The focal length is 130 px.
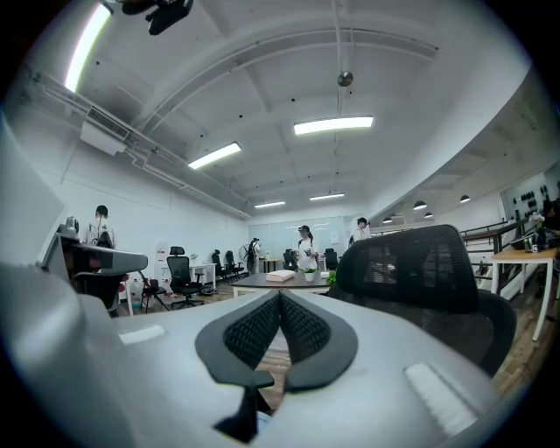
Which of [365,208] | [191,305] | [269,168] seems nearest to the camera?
[191,305]

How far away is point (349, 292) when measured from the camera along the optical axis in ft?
1.140

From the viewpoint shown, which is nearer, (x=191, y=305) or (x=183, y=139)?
(x=191, y=305)

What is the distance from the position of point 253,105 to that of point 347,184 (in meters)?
4.828

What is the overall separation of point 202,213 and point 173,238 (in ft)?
4.458

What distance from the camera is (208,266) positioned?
11.699ft

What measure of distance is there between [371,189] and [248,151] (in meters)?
4.816

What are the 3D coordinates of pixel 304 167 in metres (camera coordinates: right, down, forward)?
(0.787, -1.919, 4.227)

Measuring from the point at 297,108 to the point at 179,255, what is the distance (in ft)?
12.840

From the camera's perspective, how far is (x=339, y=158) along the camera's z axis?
373.7 cm

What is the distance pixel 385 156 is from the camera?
127.32 inches

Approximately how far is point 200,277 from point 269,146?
4.288m

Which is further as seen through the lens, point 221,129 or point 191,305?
point 221,129

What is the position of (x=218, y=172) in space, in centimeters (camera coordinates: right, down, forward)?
(-213.4, -176.1, 410.6)

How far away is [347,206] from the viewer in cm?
531.3

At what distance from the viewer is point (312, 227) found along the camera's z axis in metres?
5.556

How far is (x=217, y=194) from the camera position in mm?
4639

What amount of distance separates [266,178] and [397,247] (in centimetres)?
491.2

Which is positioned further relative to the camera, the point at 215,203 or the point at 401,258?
the point at 215,203

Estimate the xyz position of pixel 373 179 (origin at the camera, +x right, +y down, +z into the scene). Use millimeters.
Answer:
(3571, -1721, 4361)

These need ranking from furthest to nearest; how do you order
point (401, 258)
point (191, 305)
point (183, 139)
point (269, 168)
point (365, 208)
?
1. point (365, 208)
2. point (269, 168)
3. point (183, 139)
4. point (191, 305)
5. point (401, 258)

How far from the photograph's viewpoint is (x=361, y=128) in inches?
96.76

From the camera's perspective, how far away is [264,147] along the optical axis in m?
3.209
